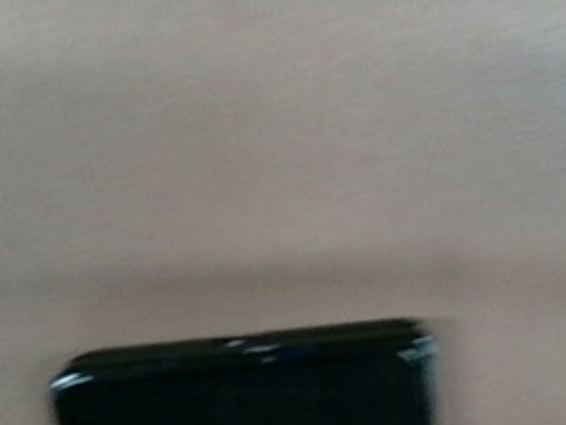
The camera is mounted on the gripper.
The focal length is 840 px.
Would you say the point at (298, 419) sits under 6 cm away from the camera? no
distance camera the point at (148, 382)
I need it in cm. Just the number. 14.9
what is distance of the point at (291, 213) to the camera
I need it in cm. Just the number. 15.6
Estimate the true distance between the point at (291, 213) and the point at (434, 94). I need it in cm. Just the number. 3.3
